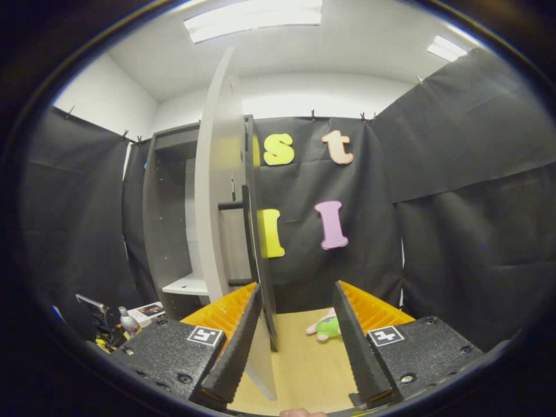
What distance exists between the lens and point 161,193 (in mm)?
621

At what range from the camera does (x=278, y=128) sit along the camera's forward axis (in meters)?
1.175

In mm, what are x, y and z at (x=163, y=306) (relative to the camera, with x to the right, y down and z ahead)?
(-429, 393, 485)

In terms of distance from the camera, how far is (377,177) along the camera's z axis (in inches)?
40.11

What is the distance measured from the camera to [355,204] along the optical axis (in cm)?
103.9

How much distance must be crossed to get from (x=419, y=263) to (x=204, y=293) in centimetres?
107.5

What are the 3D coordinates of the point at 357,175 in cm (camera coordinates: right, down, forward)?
(48.3, -23.1, 104.1)

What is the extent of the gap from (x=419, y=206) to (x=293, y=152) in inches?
33.00

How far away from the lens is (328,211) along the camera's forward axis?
103.9 cm

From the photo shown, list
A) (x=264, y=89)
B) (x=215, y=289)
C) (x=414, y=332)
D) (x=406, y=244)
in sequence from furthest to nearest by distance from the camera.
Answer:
(x=264, y=89) → (x=406, y=244) → (x=215, y=289) → (x=414, y=332)

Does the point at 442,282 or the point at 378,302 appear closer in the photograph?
the point at 378,302

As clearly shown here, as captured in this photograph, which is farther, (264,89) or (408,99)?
(264,89)

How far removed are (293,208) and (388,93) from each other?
1.738m

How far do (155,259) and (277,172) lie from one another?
84.8cm

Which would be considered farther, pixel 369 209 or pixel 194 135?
pixel 369 209

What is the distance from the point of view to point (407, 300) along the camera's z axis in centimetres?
85.1

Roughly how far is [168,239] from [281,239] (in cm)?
61.3

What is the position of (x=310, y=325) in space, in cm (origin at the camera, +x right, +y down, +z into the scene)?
(14.4, 66.0, 73.7)

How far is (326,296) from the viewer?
984 millimetres

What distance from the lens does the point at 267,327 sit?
1.593ft

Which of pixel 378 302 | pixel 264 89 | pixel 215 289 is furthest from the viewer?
pixel 264 89

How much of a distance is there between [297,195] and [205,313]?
1.016m

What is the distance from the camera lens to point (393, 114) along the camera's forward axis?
814 millimetres
